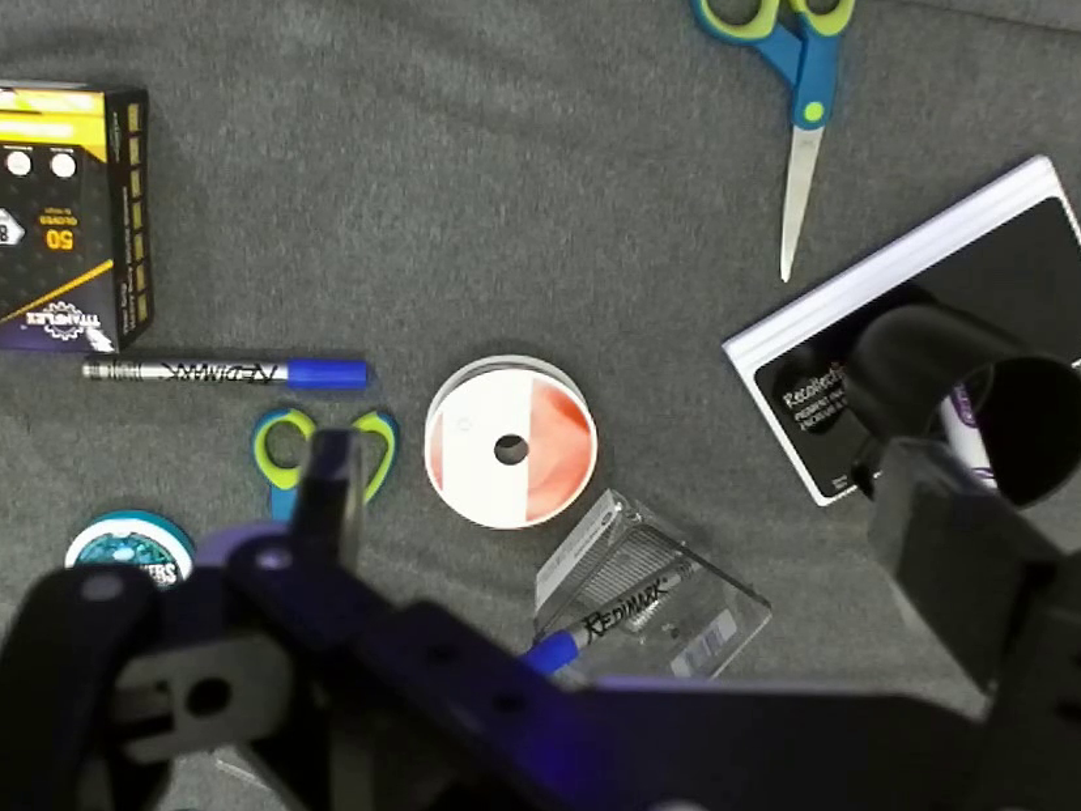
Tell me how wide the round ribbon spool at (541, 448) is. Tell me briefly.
Looks like 10 cm.

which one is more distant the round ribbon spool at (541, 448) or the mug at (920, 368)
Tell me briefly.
The round ribbon spool sits farther back.

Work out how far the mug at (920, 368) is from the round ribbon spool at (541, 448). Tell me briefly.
I get 21 cm.

